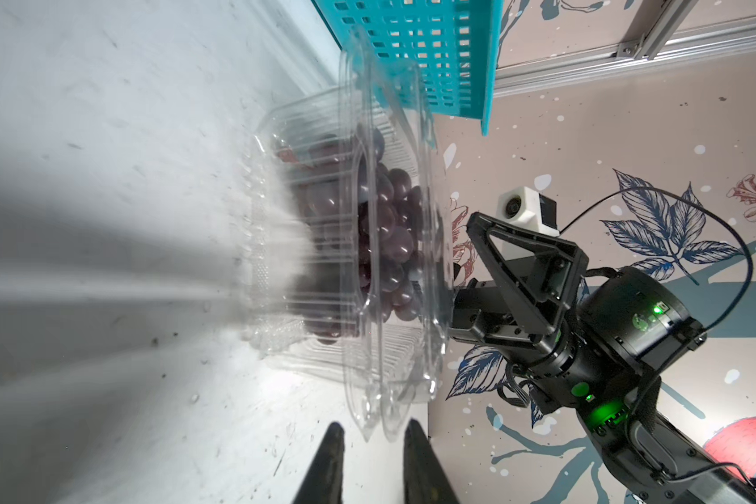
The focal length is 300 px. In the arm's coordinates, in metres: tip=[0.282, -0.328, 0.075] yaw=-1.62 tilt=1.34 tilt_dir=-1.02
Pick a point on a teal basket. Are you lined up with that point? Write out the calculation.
Teal basket: at (444, 34)
Going straight down, the gripper lands at: (218, 413)
Error right in the picture ≈ 0.071 m
Error up in the picture ≈ 0.185 m
Picture right, in the arm's axes = (cos(yaw), sin(yaw)) = (cos(-1.62), sin(-1.62)) = (-0.049, -0.999)
Picture up, in the arm's axes = (-sin(yaw), cos(yaw)) = (0.999, -0.049)
Move = error right · picture right + error up · picture up = 0.071 · (-0.049, -0.999) + 0.185 · (0.999, -0.049) = (0.181, -0.080) m
Target = tip + move = (0.282, -0.328) + (0.181, -0.080) = (0.463, -0.408) m
Length of the move = √(0.181² + (-0.080)²) = 0.198 m
Lined up (within 0.02 m)? 0.198 ≥ 0.02, so no
